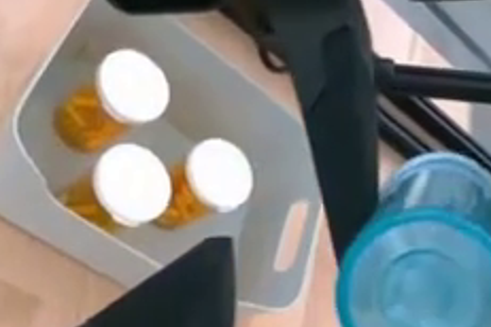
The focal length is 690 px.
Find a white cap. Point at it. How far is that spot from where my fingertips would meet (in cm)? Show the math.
Where the fingertips would meet: at (375, 270), depth ≈ 11.0 cm
White cap: at (132, 190), depth ≈ 37.5 cm
Ahead = object depth - fingertip depth = 37.5 - 11.0 = 26.5 cm
Right of the fingertips ≈ -10.7 cm
Down from the fingertips ≈ 0.2 cm
Total distance = √(ahead² + right² + down²) = √(26.5² + (-10.7)² + 0.2²) = 28.6 cm
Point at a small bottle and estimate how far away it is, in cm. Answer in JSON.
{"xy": [124, 100], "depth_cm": 39.1}
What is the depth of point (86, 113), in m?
0.405
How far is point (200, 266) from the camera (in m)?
0.094
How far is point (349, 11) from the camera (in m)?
0.136
